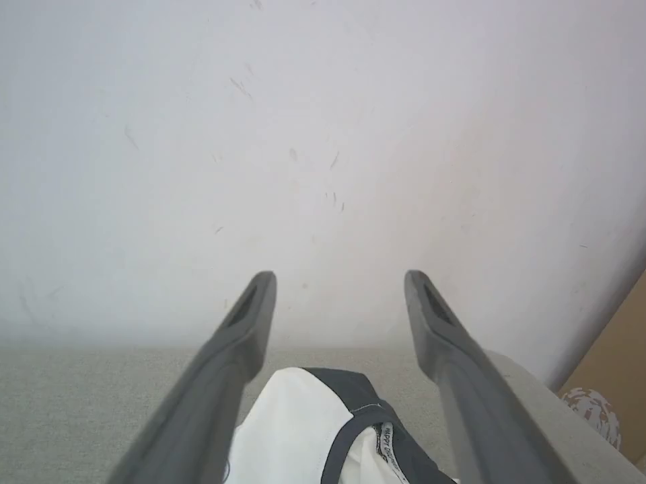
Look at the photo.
Operator: For this image, determine the depth of the point at x=595, y=236. Roughly is fine.
Robot: Approx. 74 centimeters
Operator: Give the depth of the point at x=570, y=325 relative to the camera. Roughly is fine.
Robot: Approx. 88 centimeters
Operator: The point at x=537, y=163 — depth? Roughly is fine.
Robot: Approx. 60 centimeters
Operator: If I'm looking through this camera, how far away is the point at x=192, y=290? Roughly is fine.
Robot: Approx. 53 centimeters
Operator: Give the depth of the point at x=409, y=39 relative to the camera. Roughly is fine.
Robot: Approx. 45 centimeters
Operator: How far off is the point at x=111, y=48 from whoever took this picture? Roughly is fine.
Robot: Approx. 37 centimeters
